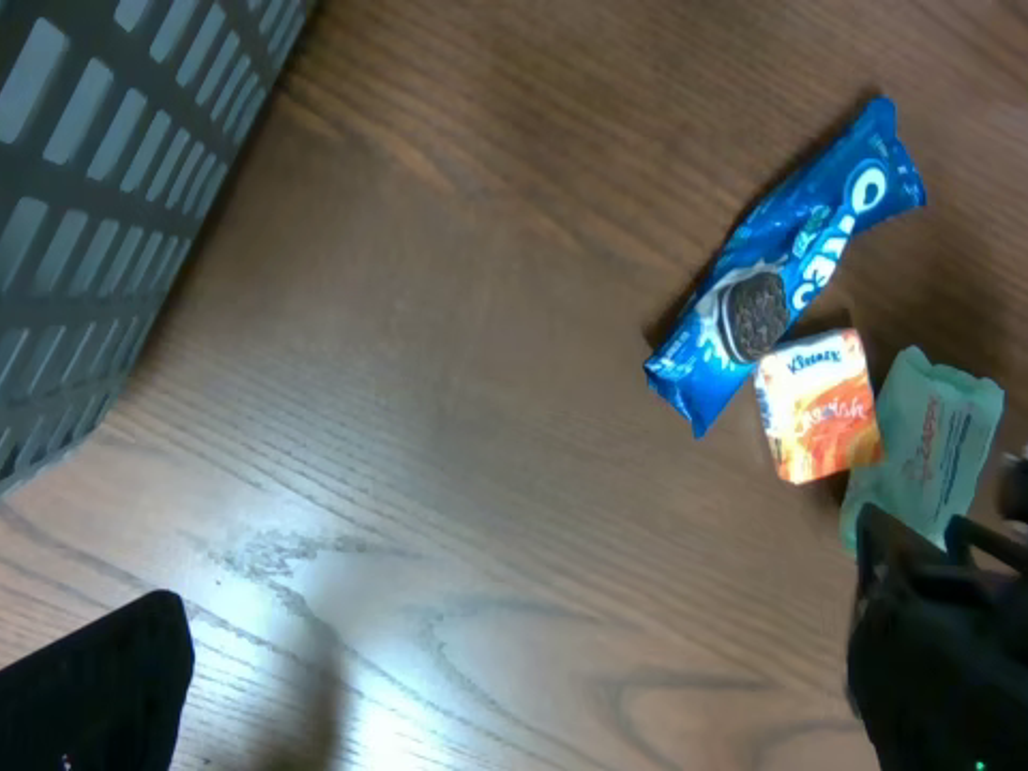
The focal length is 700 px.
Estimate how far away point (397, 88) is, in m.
0.349
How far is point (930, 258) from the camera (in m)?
0.392
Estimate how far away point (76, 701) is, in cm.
7.5
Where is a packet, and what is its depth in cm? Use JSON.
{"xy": [857, 185], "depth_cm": 33.8}
